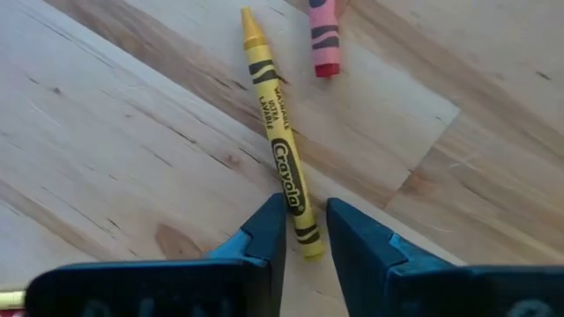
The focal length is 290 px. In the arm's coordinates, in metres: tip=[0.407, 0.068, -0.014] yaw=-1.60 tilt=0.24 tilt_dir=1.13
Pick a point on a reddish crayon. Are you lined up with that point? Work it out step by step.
Reddish crayon: at (323, 25)
Spot straight below the gripper: (315, 207)
Error right in the picture ≈ 0.001 m
Error up in the picture ≈ 0.062 m
Picture right, in the arm's axes = (cos(yaw), sin(yaw)) = (cos(-1.60), sin(-1.60)) = (-0.029, -1.000)
Picture up, in the arm's axes = (-sin(yaw), cos(yaw)) = (1.000, -0.029)
Move = error right · picture right + error up · picture up = 0.001 · (-0.029, -1.000) + 0.062 · (1.000, -0.029) = (0.062, -0.003) m
Goal = tip + move = (0.407, 0.068) + (0.062, -0.003) = (0.469, 0.065) m
Length of the move = √(0.062² + (-0.003)²) = 0.062 m
Lined up (within 0.02 m)? 0.062 ≥ 0.02, so no
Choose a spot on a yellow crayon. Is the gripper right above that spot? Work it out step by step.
Yellow crayon: at (257, 51)
Spot straight below the gripper: (315, 207)
Error right in the picture ≈ -0.019 m
Error up in the picture ≈ 0.055 m
Picture right, in the arm's axes = (cos(yaw), sin(yaw)) = (cos(-1.60), sin(-1.60)) = (-0.029, -1.000)
Picture up, in the arm's axes = (-sin(yaw), cos(yaw)) = (1.000, -0.029)
Move = error right · picture right + error up · picture up = -0.019 · (-0.029, -1.000) + 0.055 · (1.000, -0.029) = (0.056, 0.017) m
Goal = tip + move = (0.407, 0.068) + (0.056, 0.017) = (0.463, 0.085) m
Length of the move = √(0.056² + 0.017²) = 0.059 m
Lined up (within 0.02 m)? 0.059 ≥ 0.02, so no
